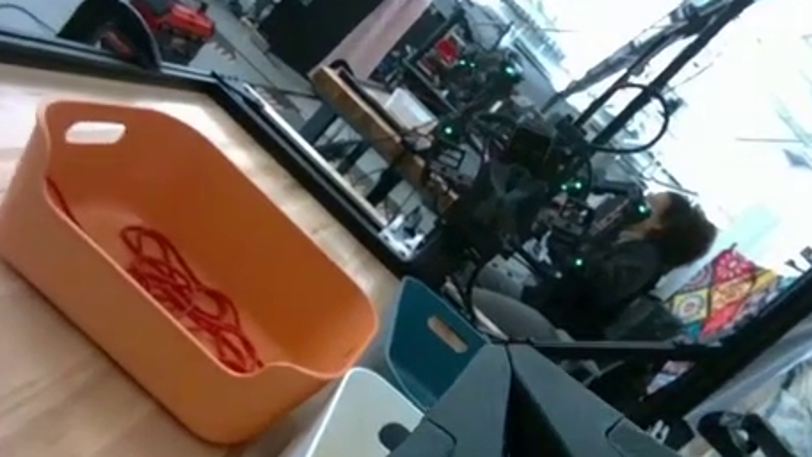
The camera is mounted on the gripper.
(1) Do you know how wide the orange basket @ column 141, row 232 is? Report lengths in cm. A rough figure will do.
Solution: 18 cm.
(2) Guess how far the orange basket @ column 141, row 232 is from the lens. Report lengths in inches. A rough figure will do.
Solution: 16 in.
